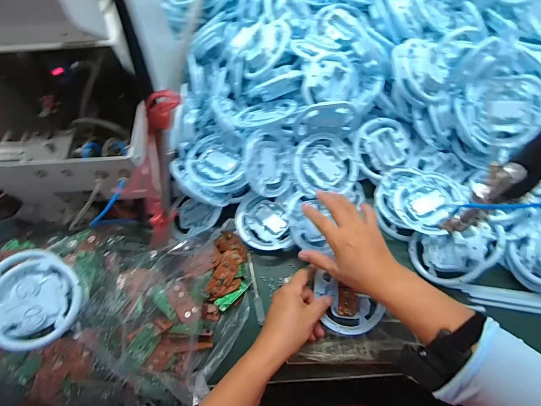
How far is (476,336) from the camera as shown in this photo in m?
0.339

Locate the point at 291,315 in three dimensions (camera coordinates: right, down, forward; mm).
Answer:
(27, 140, 406)

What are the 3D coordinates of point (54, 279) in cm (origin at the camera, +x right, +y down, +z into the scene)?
(-27.2, 9.6, 41.8)

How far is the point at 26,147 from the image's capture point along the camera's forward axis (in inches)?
16.38

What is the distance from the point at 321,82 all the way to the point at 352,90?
7.0cm

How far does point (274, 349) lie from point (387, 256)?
18.1cm

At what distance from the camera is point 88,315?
414 mm

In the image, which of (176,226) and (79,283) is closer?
(79,283)

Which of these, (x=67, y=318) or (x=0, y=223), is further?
(x=0, y=223)

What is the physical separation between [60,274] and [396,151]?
52.0 centimetres

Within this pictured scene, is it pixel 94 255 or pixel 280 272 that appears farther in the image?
pixel 280 272

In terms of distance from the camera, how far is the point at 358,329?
0.453m

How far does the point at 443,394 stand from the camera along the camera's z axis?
0.361m

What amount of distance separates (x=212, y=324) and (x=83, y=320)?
0.569 feet

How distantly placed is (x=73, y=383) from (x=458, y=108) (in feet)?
2.184

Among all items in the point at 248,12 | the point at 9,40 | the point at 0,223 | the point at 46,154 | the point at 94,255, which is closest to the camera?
the point at 9,40

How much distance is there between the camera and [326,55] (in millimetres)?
537

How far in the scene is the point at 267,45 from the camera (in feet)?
1.708

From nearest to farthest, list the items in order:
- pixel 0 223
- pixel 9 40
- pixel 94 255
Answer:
pixel 9 40 < pixel 94 255 < pixel 0 223

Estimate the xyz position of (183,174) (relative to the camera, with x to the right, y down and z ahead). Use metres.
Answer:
(-0.136, -0.045, 0.516)

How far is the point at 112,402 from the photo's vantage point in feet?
3.444

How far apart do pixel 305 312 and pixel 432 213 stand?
0.256 meters

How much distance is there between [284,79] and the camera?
0.526 meters
